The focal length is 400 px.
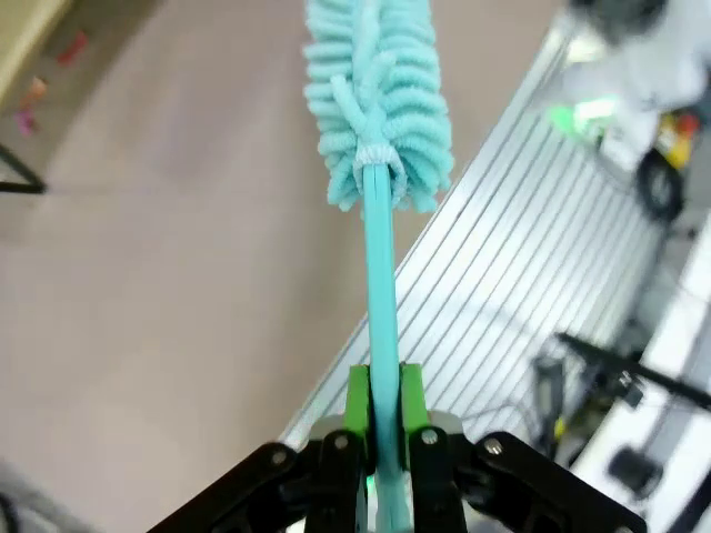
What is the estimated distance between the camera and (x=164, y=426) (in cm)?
42.0

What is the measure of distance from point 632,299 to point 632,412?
0.23m

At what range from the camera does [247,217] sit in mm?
409

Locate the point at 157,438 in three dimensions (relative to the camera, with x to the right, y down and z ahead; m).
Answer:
(-0.245, 0.199, 0.419)

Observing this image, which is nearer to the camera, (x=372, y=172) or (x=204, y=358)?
(x=372, y=172)

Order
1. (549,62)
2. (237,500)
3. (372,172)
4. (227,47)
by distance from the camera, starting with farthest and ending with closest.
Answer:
(549,62)
(227,47)
(372,172)
(237,500)

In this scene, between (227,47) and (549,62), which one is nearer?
(227,47)

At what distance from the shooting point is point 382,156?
135 mm

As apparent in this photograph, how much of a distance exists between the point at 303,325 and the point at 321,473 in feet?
1.13

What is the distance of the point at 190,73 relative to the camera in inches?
14.78

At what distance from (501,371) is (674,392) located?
34.3cm

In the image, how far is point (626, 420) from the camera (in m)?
0.59

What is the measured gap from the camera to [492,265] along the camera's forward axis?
62.2 cm

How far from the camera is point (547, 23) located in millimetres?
438

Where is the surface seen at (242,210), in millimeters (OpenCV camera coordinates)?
(-122, -66, 407)

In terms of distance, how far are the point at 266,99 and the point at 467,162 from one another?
9.26 inches

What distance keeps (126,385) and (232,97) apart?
13.71 inches

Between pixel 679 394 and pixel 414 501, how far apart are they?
1.328 feet

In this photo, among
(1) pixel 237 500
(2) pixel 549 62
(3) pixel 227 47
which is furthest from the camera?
(2) pixel 549 62

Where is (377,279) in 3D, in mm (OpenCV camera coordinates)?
(6, 2, 135)

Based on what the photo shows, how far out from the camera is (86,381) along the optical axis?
39.4 centimetres

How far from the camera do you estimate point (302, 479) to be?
3.76 inches

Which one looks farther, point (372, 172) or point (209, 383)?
point (209, 383)
